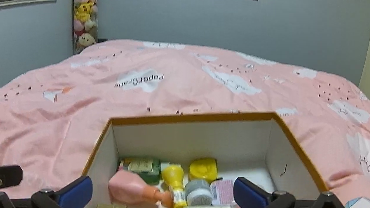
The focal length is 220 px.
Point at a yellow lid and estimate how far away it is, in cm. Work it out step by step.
Position in the image: (202, 168)
Edges: (188, 170), (217, 170)
Span in pixels = 217 - 188 = 29 px
Real span ~ 5.2 cm
Distance = focal length * real span / span in pixels = 220 * 5.2 / 29 = 39.4 cm
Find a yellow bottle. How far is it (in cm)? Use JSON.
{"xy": [174, 179], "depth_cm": 35.7}
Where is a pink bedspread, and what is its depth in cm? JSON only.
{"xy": [138, 92], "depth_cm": 67.3}
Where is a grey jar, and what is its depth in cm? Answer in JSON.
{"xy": [198, 192], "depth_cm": 31.5}
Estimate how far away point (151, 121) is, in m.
0.373
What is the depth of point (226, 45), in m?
1.992
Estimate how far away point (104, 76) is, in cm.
74.4
